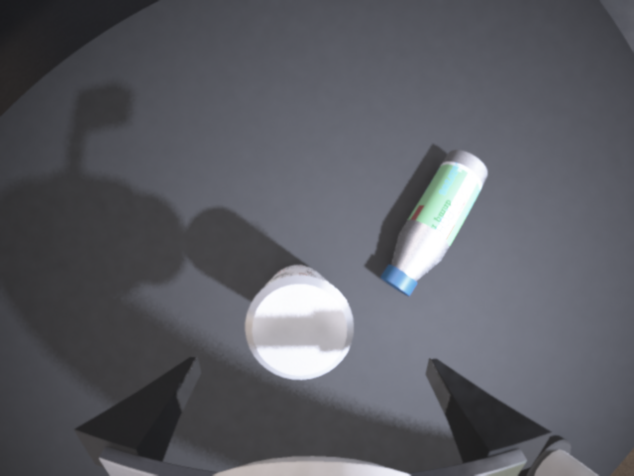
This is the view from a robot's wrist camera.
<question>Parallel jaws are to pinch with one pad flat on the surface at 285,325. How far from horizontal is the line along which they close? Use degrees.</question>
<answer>90 deg</answer>
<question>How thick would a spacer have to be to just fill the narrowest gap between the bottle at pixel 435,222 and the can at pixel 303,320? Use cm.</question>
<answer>4.5 cm</answer>
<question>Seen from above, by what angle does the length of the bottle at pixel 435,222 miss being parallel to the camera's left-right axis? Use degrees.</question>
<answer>55 deg</answer>
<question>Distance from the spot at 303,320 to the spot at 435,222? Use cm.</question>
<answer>15.3 cm</answer>
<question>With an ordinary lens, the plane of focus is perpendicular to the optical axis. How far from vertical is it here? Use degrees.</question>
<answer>85 deg</answer>
